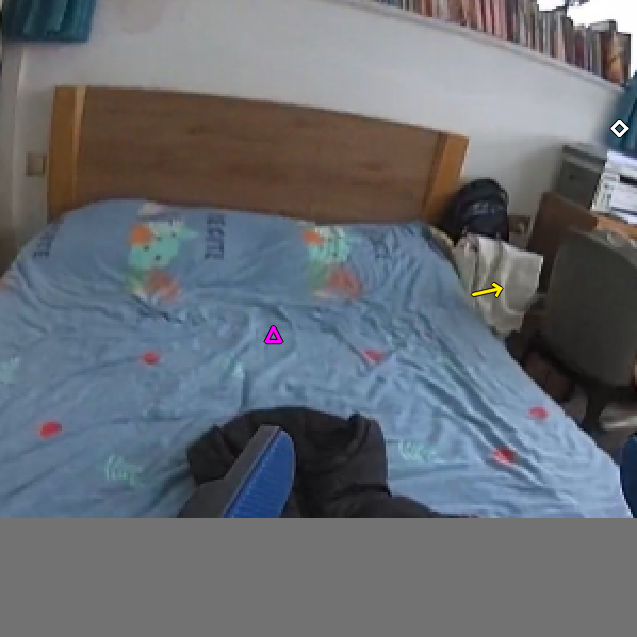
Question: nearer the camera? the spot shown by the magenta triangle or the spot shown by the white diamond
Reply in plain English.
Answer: The spot shown by the magenta triangle.

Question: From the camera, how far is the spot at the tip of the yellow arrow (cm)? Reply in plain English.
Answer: It's about 168 centimetres away.

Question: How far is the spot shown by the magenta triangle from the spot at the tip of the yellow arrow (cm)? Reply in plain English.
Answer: I'd say 88 centimetres.

